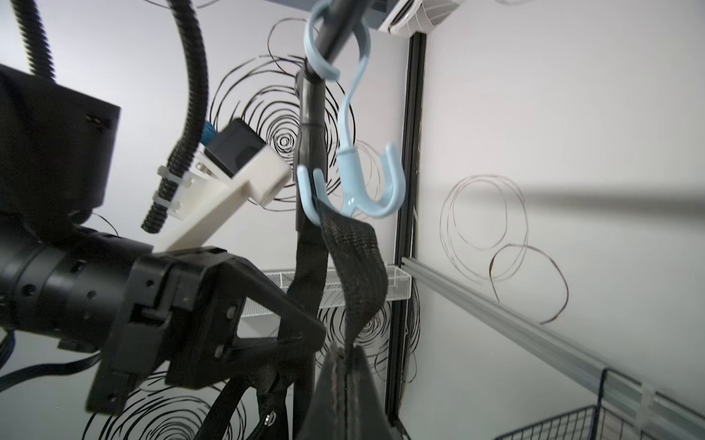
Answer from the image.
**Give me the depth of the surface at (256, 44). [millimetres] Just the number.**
513

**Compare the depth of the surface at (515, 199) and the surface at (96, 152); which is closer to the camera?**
surface at (96, 152)

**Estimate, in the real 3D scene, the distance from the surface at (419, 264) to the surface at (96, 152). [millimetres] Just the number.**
591

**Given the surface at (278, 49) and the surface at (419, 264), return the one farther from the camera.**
surface at (419, 264)

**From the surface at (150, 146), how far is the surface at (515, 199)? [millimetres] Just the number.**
664

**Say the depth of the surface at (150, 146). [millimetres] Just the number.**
480

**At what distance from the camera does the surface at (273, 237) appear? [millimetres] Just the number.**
568

